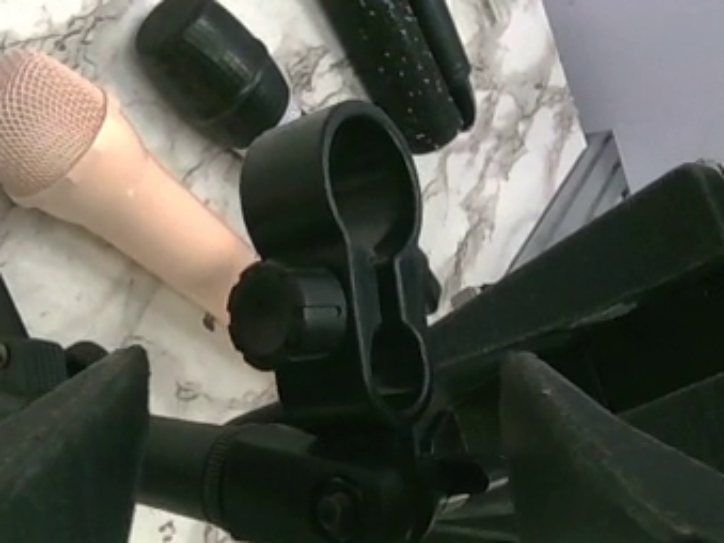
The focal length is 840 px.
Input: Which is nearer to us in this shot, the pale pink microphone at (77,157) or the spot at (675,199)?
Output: The spot at (675,199)
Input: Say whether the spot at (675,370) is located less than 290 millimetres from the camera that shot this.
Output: Yes
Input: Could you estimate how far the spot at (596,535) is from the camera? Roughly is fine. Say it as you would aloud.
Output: Eighty-nine millimetres
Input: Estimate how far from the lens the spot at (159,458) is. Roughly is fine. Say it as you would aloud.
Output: One hundred seventy-three millimetres
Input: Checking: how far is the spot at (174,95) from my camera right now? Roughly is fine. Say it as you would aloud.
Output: Three hundred sixty-four millimetres
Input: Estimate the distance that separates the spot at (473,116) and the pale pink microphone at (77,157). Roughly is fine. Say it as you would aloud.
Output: Three hundred twelve millimetres
